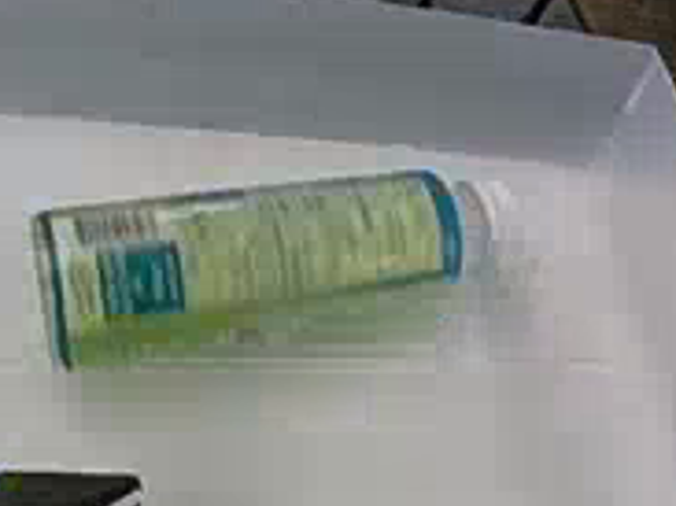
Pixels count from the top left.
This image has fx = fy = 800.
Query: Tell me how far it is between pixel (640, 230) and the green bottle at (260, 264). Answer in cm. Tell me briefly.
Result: roughly 19.0 centimetres
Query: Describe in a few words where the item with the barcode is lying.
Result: Inside a white, bin-like container
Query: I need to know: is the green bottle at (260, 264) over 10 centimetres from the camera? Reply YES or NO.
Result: YES
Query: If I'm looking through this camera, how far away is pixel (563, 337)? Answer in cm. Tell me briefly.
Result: 35.8 centimetres from the camera.
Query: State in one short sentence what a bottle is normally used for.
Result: A bottle is normally used for holding and pouring liquids.
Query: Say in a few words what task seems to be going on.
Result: Possibly picking or placing items in a bin
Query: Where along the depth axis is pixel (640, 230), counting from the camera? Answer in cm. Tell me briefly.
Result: Depth: 36.9 centimetres.
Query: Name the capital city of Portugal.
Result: Lisbon
